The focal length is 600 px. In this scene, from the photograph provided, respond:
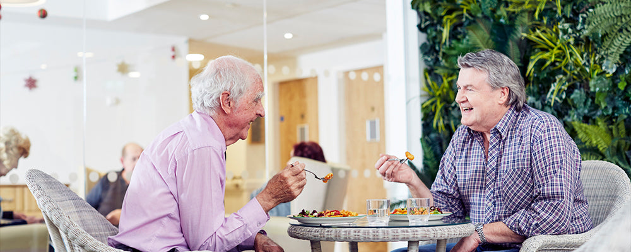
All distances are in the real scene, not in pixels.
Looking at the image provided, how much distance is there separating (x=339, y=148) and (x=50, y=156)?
6.90ft

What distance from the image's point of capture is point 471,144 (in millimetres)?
2486

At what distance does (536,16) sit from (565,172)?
6.01 feet

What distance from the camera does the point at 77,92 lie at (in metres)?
4.27

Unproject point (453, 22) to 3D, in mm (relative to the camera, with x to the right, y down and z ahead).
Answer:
(955, -714, 4180)

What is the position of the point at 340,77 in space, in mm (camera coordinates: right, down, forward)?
(197, -382, 4777)

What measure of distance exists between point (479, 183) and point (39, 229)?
3.10 m

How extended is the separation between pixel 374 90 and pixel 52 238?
3225 mm

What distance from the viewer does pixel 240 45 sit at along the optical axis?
15.3 feet

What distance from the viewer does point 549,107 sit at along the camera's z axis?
3652 mm

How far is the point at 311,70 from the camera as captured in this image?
4.73 metres

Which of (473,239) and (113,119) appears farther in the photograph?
(113,119)

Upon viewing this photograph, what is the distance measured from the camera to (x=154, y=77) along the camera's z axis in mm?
4508

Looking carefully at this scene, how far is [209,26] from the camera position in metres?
4.60

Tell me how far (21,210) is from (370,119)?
261cm

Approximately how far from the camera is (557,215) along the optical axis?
2.09 meters

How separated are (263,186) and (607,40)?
2.50 m

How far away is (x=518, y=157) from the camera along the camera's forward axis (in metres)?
2.24

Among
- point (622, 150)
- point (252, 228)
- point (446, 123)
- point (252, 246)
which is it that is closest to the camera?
point (252, 228)

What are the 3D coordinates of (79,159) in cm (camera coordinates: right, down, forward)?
(-166, 24, 426)

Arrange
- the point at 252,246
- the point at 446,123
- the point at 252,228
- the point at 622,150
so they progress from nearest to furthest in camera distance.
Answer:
the point at 252,228 → the point at 252,246 → the point at 622,150 → the point at 446,123

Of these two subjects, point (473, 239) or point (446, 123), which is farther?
point (446, 123)
